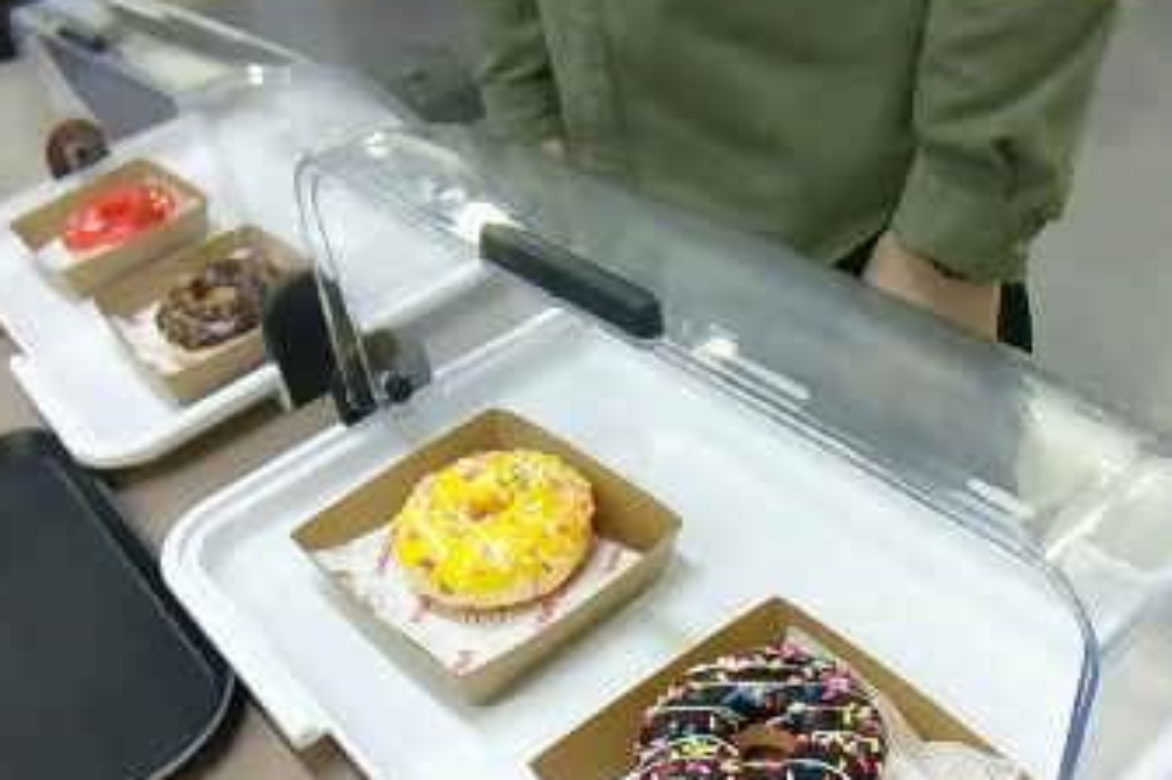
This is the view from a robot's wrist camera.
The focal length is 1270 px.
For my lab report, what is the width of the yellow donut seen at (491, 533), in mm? 90
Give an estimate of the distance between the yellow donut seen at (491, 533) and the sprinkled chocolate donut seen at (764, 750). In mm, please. 177
